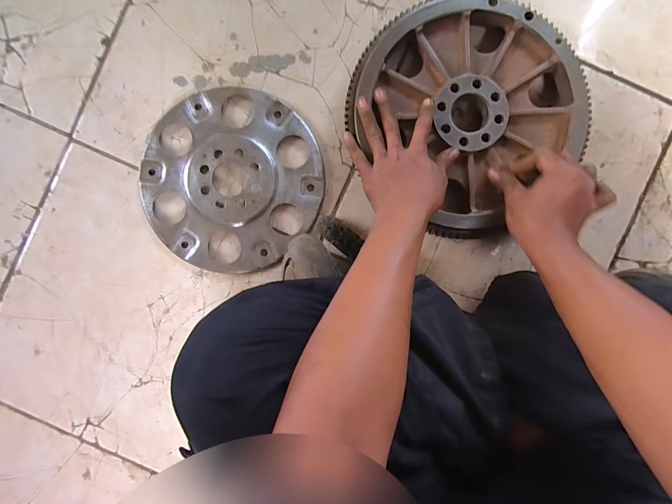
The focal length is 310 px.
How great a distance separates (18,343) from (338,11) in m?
0.669

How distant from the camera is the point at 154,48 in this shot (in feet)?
1.453

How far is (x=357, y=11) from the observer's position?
0.444m

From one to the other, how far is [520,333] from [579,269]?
0.336 feet

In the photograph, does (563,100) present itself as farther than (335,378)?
Yes

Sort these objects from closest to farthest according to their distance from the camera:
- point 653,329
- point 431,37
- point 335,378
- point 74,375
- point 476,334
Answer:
1. point 335,378
2. point 653,329
3. point 476,334
4. point 431,37
5. point 74,375

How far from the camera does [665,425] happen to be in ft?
0.703

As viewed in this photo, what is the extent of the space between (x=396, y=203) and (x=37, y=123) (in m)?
0.537

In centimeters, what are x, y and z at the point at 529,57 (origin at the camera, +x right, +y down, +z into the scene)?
(25.9, -25.9, 41.0)

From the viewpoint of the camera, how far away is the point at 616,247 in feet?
1.484

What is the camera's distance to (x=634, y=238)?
45.5 centimetres

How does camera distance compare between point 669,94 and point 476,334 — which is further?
point 669,94

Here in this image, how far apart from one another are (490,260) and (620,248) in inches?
7.56

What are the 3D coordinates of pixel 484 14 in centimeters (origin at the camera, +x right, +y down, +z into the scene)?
(19.5, -31.1, 40.2)

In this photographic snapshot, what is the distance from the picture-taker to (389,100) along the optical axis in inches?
16.29

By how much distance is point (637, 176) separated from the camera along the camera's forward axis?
0.449m

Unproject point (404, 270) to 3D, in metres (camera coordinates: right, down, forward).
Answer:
(0.063, 0.017, 0.283)

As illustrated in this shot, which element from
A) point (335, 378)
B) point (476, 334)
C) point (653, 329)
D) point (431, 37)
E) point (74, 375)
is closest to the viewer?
point (335, 378)

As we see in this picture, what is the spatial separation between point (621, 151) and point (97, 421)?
86.7 centimetres

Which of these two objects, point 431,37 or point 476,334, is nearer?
point 476,334

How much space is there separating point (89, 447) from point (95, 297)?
0.223m

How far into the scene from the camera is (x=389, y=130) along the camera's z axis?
389mm

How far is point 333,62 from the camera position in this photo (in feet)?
1.471
